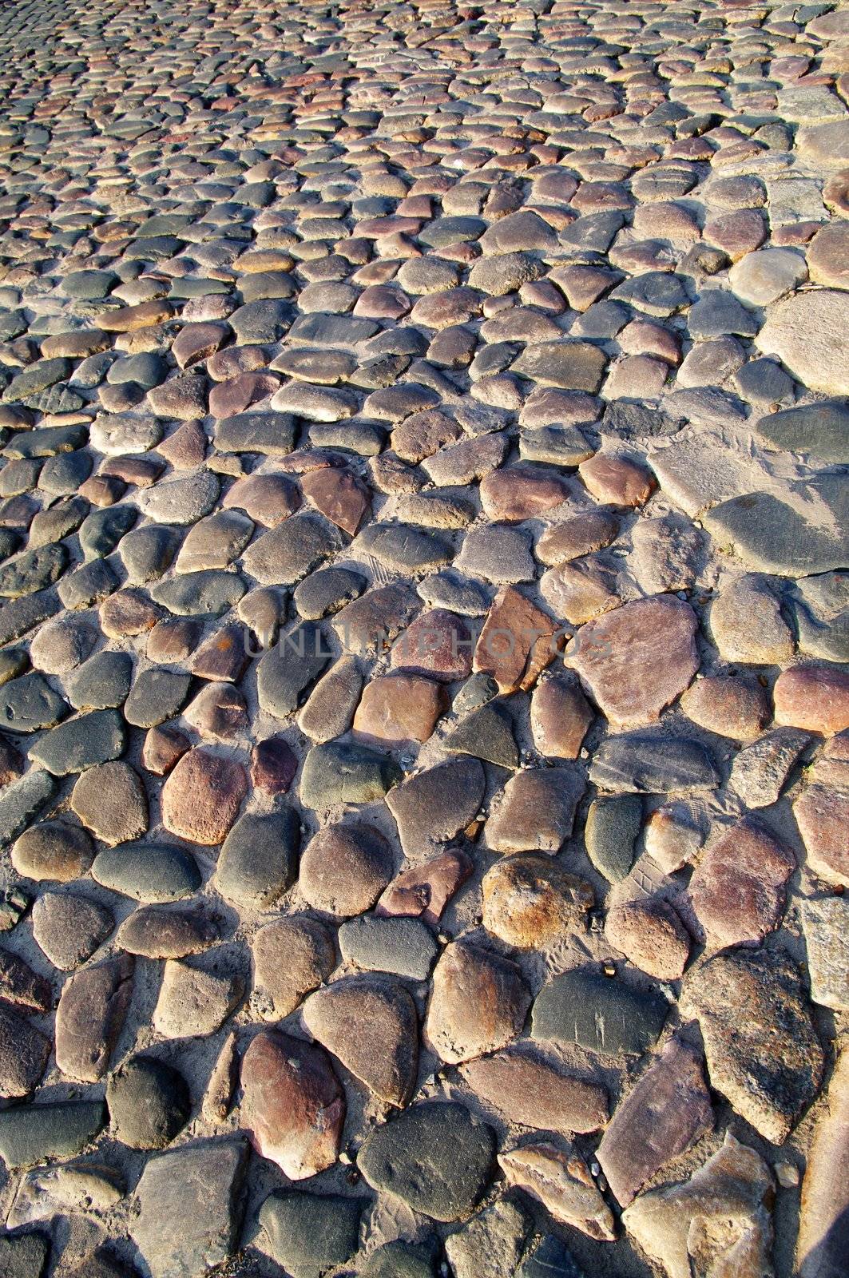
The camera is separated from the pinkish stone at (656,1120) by 4 feet.
